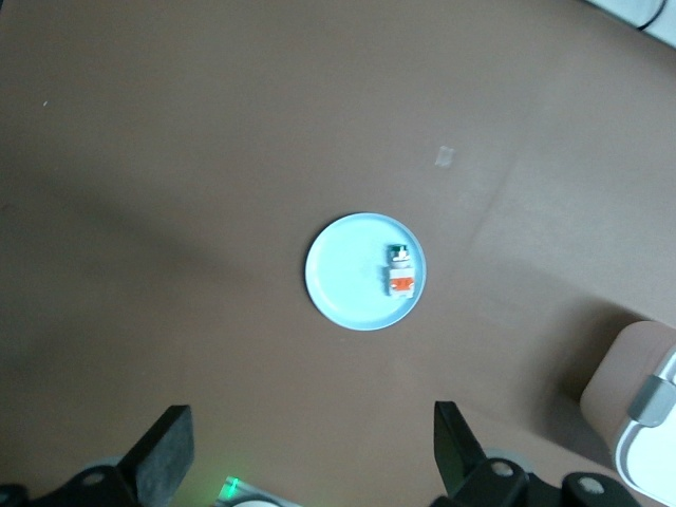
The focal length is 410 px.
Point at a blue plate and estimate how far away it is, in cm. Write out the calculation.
Pixel: (364, 270)
Opposite edges: (322, 314), (408, 229)
Size in pixels = sqrt((408 - 322)^2 + (314 - 229)^2) = 121 px
Real size: about 18.7 cm
Depth = focal length * real size / size in pixels = 410 * 18.7 / 121 = 63.4 cm
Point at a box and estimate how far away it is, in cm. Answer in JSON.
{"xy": [644, 412], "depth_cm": 51.8}
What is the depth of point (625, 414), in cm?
54.6
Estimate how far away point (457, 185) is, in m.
0.626
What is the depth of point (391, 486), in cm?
70.7
